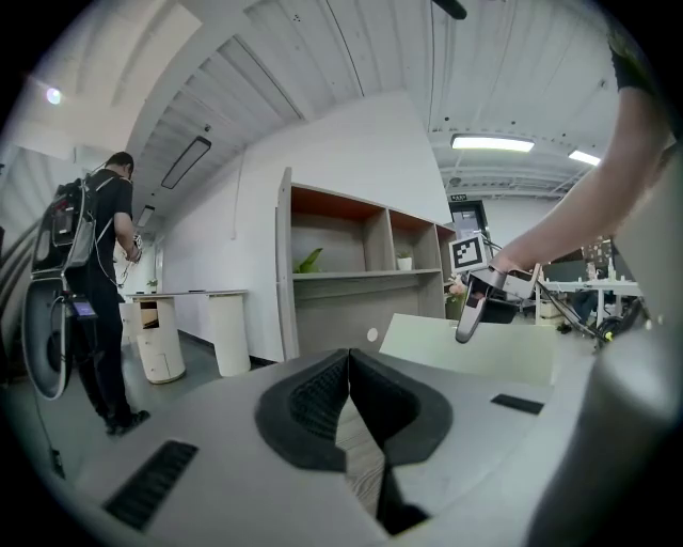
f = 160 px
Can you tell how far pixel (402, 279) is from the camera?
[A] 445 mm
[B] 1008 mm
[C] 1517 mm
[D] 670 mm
[D]
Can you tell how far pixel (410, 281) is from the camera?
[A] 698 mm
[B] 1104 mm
[A]
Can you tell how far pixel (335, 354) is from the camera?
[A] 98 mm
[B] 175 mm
[A]
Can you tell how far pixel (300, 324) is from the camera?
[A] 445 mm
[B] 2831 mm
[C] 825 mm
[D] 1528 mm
[A]
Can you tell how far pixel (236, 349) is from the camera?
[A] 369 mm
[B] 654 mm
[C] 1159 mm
[C]
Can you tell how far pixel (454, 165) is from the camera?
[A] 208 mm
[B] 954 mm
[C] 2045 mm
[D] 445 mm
[C]
